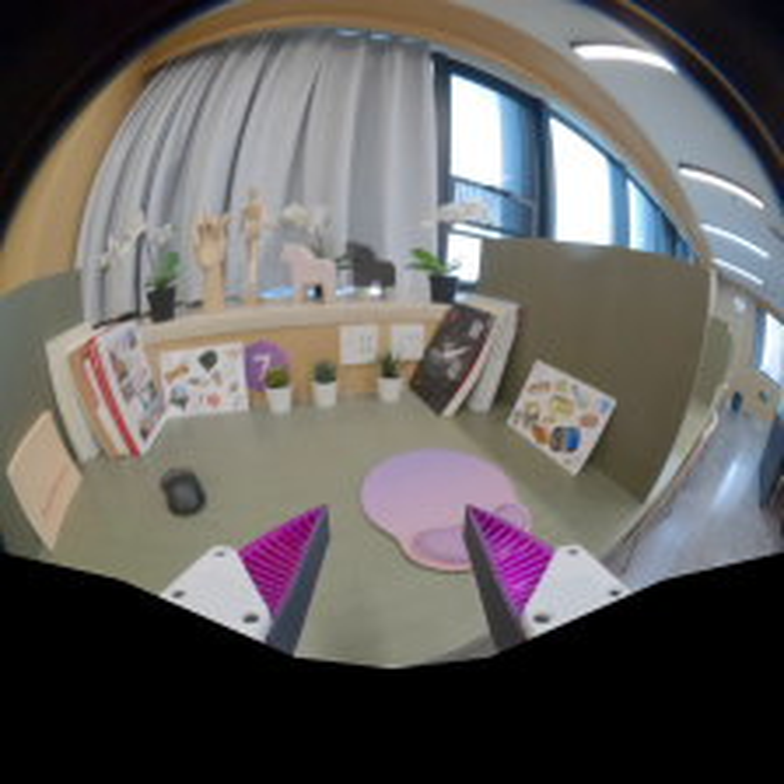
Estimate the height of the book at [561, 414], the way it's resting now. Its top is 130mm up.
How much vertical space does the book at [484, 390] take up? I'd say 238mm.
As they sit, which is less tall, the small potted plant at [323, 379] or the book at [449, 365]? The small potted plant is less tall.
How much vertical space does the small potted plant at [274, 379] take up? Its top is 89mm up.
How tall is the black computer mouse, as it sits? It's 41mm tall.
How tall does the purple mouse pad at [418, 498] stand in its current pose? It's 18mm tall.
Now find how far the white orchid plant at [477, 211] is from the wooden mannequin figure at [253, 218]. They're about 572mm apart.
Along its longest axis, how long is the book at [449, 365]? close to 238mm
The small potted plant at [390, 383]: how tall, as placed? It stands 101mm high.
